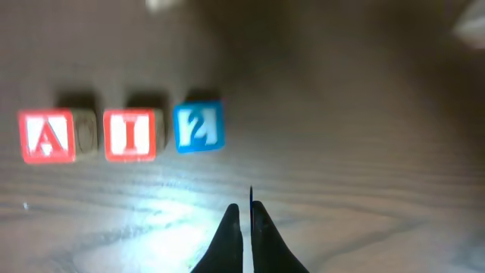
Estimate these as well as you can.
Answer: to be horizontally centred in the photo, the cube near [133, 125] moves right.
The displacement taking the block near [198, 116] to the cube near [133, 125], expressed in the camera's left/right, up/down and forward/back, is 3.9cm to the left, 0.6cm down and 0.3cm back.
